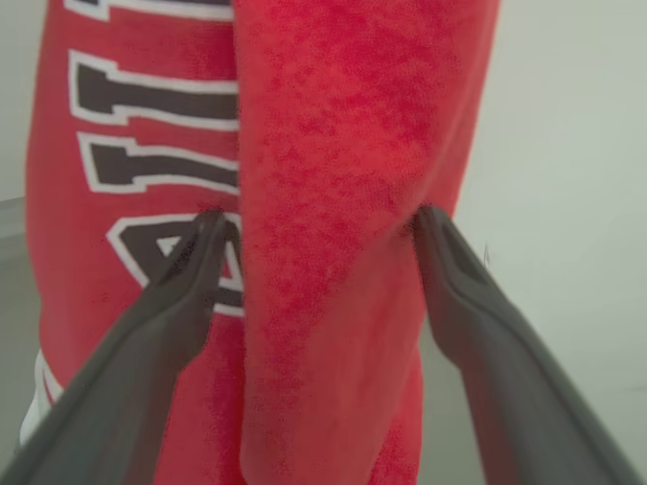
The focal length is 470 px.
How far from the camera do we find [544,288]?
742 mm

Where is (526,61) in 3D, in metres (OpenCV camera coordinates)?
(0.294, -0.262, 0.702)

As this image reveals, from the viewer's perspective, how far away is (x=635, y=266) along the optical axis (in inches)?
25.13

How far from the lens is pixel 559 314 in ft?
2.407

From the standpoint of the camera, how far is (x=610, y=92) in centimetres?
62.6

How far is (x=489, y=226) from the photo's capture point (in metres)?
0.799

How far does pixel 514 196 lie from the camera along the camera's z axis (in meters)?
0.756

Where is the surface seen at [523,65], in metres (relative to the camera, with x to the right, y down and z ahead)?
(0.293, -0.259, 0.707)

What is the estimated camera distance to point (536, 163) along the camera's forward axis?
2.357ft

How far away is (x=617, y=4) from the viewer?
0.601 meters

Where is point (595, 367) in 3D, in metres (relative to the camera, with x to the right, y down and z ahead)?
(0.395, 0.182, 0.704)

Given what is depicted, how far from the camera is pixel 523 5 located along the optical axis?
2.267 ft

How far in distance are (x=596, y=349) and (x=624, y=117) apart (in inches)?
12.74

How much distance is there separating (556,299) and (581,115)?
0.269m

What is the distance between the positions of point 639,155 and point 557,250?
0.169 meters

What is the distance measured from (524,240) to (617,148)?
186mm
